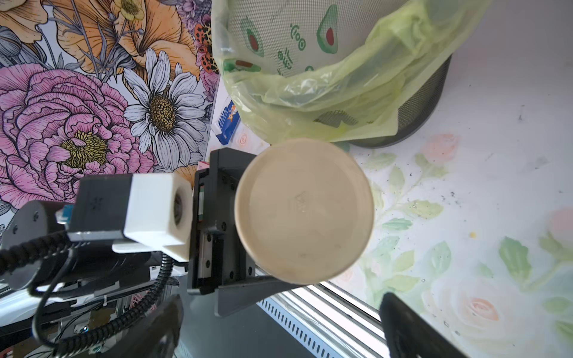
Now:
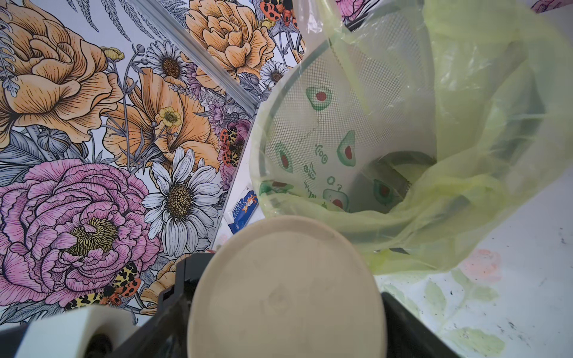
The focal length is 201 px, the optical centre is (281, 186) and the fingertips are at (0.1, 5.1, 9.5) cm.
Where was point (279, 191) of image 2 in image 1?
[243, 70]
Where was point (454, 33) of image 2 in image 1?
out of view
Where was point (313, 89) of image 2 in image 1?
out of view
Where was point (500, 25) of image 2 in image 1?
out of view
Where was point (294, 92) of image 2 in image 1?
out of view
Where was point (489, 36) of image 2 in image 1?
out of view
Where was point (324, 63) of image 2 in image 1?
out of view
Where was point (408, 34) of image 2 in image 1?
out of view
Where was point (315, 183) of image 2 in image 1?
[291, 73]
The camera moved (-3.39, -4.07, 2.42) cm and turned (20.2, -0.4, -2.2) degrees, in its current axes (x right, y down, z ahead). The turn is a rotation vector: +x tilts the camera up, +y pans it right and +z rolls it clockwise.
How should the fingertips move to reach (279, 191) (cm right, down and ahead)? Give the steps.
In image 1: (243, 70)
Lens distortion: small, but non-square pixels can throw off triangulation
Depth by eye ≈ 21.9 cm
Right of the camera = (x − centre x) × depth / focal length = (279 − 281) × 21.9 / 201 = -0.2 cm
Down from the camera = (y − centre y) × depth / focal length = (191 − 186) × 21.9 / 201 = 0.5 cm
From the fingertips = (right, down, depth) − fingertips = (-0.2, 0.5, 21.9) − (0.1, 5.1, 9.5) = (-0.3, -4.6, 12.4) cm
If I closed now, would that point be between the fingertips? no
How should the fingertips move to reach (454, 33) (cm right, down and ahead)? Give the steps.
In image 1: out of view, so can't triangulate
Depth by eye ≈ 16.2 cm
Right of the camera ≈ 14.0 cm
Down from the camera ≈ -11.6 cm
From the fingertips = (right, down, depth) − fingertips = (14.0, -11.6, 16.2) − (0.1, 5.1, 9.5) = (13.9, -16.7, 6.7) cm
If I closed now, would that point be between the fingertips? no
